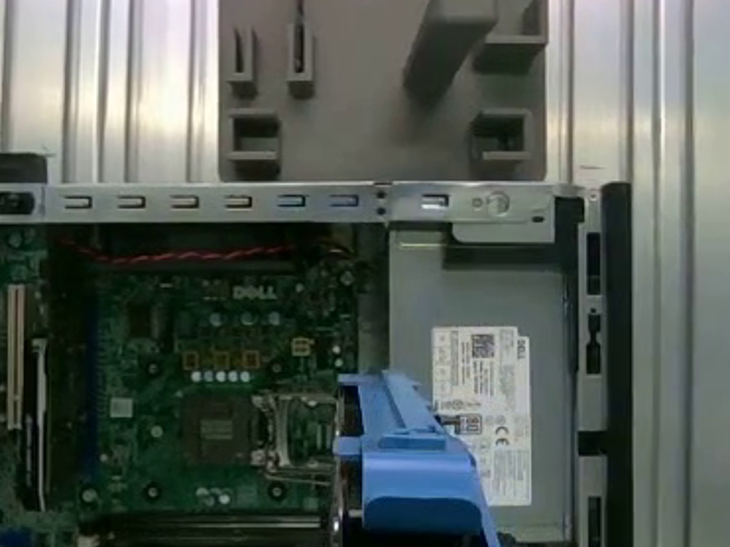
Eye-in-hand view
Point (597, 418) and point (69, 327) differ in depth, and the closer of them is point (597, 418).
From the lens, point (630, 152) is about 20.1 inches away.
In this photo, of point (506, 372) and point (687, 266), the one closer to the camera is point (506, 372).
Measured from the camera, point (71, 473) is 17.1 inches away.
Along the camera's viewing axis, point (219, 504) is 18.5 inches out.
